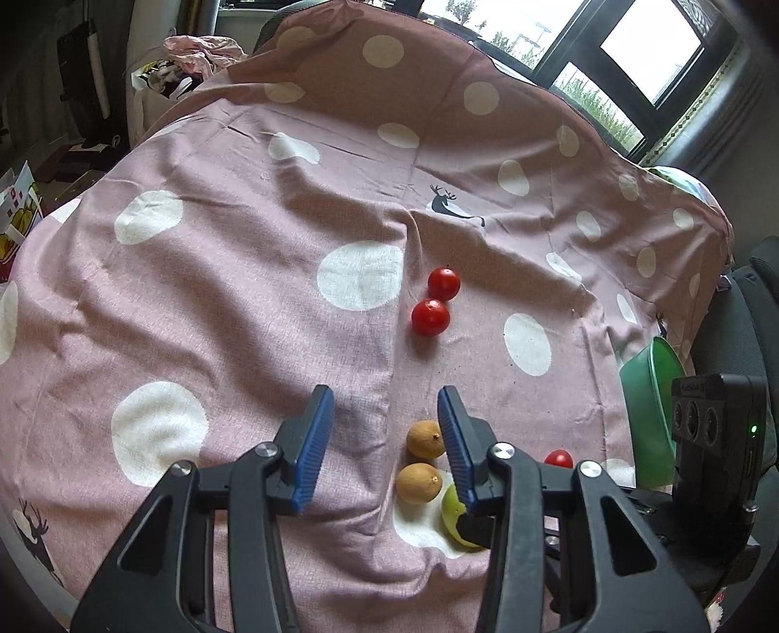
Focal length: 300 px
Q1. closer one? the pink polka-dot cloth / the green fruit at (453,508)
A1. the green fruit

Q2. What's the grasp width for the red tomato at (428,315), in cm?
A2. approximately 2.9 centimetres

